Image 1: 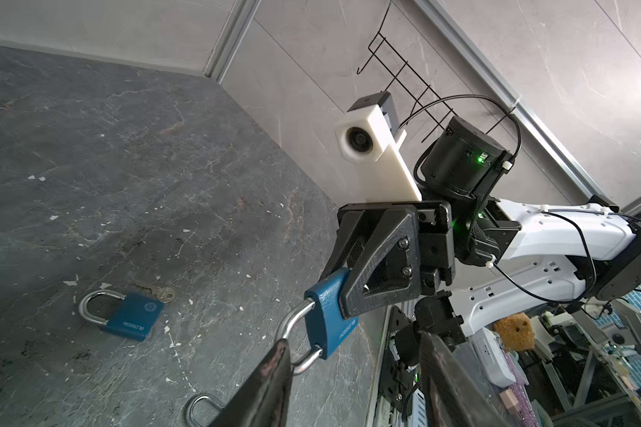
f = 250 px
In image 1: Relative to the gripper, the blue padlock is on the left.
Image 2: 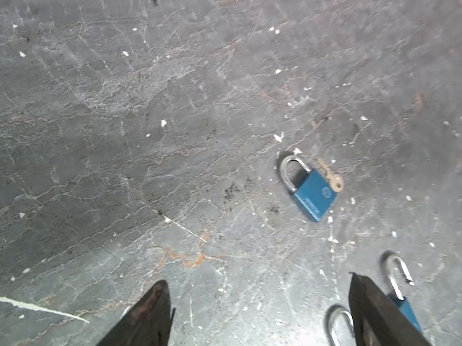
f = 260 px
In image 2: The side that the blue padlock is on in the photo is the right.
